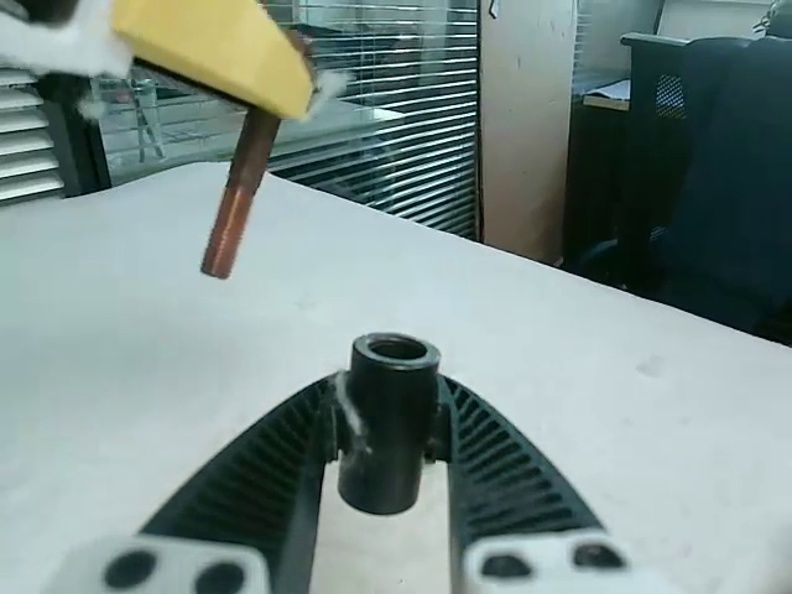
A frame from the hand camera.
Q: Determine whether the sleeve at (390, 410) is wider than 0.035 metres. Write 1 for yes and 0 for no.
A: 0
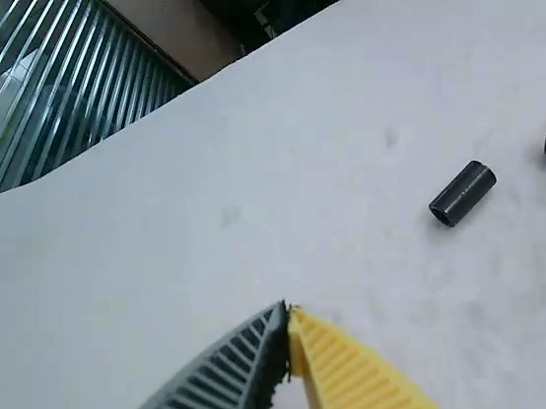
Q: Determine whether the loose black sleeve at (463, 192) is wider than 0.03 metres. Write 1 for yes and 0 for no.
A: 0
